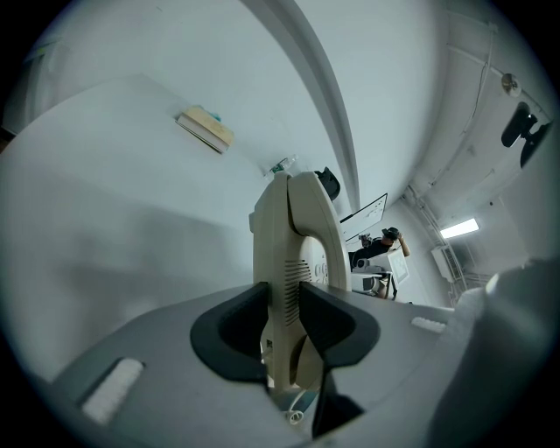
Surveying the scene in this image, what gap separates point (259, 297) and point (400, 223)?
15.472 ft

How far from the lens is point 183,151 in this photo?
12.11 inches

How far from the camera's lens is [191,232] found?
0.756 feet

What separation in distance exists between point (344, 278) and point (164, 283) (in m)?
0.232

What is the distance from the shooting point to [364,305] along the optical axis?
0.062m

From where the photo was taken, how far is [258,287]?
9.8 centimetres

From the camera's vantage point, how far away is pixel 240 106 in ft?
2.110

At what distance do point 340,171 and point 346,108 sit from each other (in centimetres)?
85.4

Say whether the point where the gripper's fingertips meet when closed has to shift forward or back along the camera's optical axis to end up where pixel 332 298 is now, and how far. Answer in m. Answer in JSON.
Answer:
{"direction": "back", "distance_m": 0.035}

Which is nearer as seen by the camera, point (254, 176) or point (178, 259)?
point (178, 259)

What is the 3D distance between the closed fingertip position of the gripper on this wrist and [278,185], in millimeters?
88

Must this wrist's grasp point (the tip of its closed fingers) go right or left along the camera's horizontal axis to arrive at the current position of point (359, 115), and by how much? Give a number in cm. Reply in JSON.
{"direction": "right", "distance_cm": 62.9}

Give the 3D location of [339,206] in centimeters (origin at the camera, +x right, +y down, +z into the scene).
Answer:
(104.0, -28.8, 226.8)

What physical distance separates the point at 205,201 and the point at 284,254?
0.934 ft

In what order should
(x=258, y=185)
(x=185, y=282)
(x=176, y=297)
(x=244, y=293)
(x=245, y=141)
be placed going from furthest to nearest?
(x=245, y=141), (x=258, y=185), (x=185, y=282), (x=176, y=297), (x=244, y=293)

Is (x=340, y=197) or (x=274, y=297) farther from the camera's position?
(x=340, y=197)

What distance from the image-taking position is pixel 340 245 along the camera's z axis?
10.5 cm

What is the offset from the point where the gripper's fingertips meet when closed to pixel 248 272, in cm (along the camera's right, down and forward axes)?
(-8.5, 6.7, 18.8)

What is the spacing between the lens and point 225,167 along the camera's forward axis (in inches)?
18.28

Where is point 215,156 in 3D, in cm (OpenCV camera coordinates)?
(-25.3, -25.3, 44.7)

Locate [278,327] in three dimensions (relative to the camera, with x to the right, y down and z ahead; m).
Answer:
(-0.003, 0.095, 0.100)

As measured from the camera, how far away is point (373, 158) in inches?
52.93

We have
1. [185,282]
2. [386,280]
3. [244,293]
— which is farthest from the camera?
[386,280]

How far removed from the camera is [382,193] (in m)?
2.359

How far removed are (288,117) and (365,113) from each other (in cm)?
67.5

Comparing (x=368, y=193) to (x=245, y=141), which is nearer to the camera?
(x=245, y=141)
